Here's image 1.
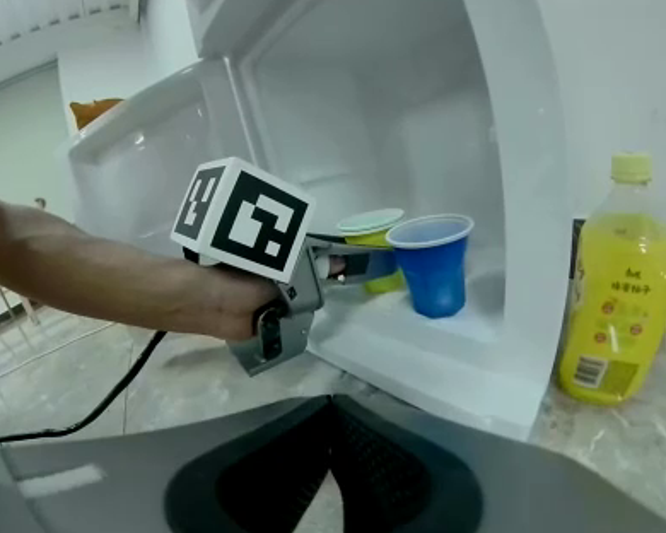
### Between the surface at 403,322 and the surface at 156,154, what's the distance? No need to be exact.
around 39 cm

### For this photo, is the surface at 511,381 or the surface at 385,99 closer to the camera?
the surface at 511,381

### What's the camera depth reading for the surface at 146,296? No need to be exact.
around 16 cm

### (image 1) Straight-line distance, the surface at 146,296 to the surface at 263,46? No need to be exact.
around 27 cm

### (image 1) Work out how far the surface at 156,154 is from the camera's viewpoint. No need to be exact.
around 31 cm

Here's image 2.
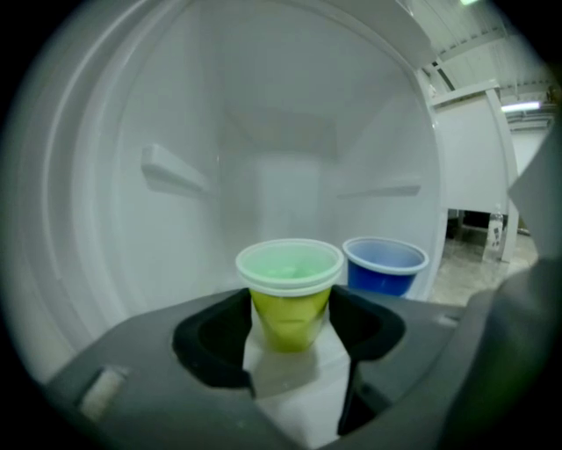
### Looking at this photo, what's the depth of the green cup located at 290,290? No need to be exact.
around 7 cm

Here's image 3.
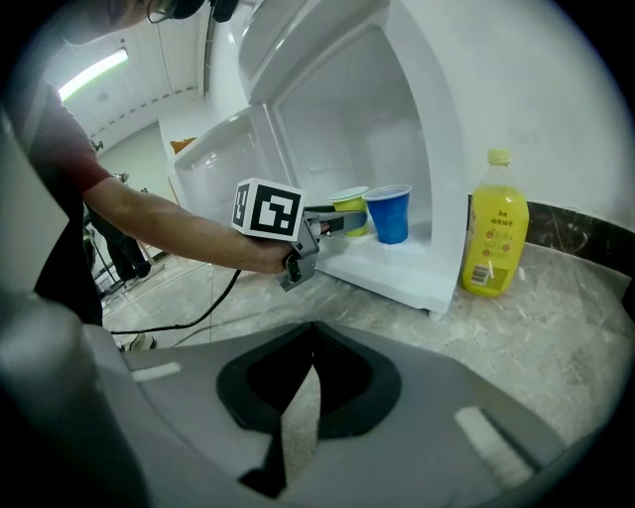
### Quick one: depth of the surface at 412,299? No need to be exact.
around 18 cm

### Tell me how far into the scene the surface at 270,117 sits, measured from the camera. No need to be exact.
around 24 cm

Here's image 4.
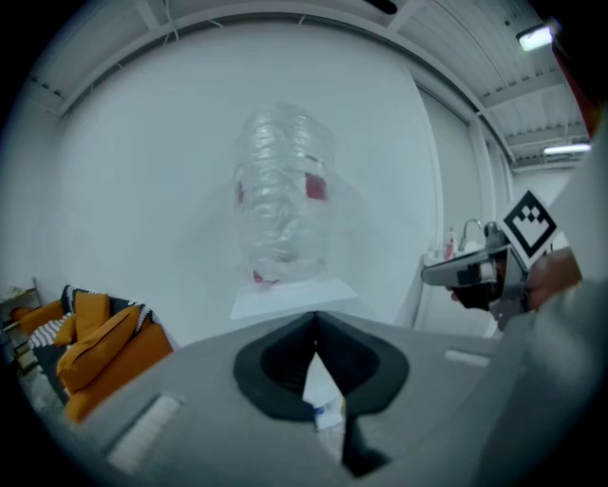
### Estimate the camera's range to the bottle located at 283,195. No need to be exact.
around 36 cm

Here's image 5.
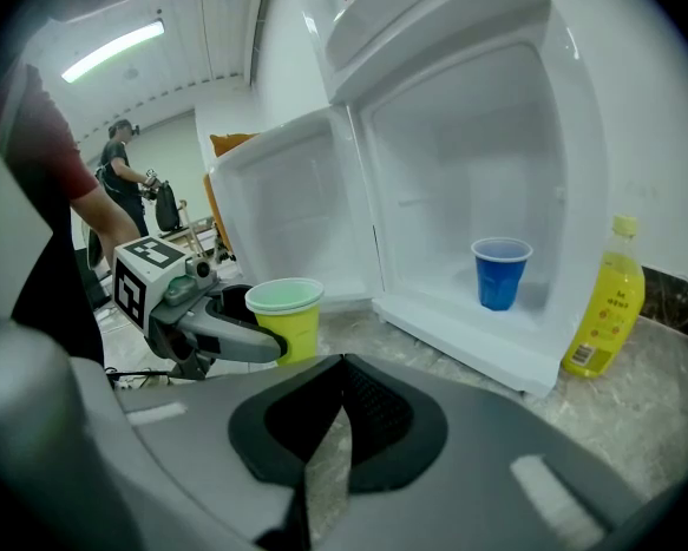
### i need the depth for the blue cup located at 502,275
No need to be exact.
around 17 cm

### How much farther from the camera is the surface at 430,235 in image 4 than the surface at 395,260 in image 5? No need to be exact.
51 cm

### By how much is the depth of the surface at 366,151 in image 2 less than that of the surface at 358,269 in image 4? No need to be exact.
56 cm

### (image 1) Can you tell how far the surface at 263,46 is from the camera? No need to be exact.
around 23 cm

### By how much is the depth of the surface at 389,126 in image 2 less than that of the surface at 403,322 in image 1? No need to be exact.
12 cm

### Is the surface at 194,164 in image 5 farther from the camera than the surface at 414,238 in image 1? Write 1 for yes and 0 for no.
1

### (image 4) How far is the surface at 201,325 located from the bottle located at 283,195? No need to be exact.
around 83 cm

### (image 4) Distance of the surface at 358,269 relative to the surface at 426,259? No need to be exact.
around 55 cm

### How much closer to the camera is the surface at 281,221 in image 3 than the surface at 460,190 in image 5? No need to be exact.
12 cm

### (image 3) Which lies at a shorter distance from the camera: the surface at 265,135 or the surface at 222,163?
the surface at 265,135

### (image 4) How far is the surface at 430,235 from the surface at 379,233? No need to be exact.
around 47 cm

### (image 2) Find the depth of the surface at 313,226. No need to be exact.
around 22 cm

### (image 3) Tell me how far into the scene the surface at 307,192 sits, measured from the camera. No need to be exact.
around 31 cm

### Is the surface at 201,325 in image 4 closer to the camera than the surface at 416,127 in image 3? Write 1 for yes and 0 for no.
0

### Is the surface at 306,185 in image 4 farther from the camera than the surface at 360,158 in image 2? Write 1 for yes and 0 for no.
1

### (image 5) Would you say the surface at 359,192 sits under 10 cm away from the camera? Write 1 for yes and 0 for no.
0

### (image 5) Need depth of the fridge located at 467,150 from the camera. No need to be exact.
around 24 cm

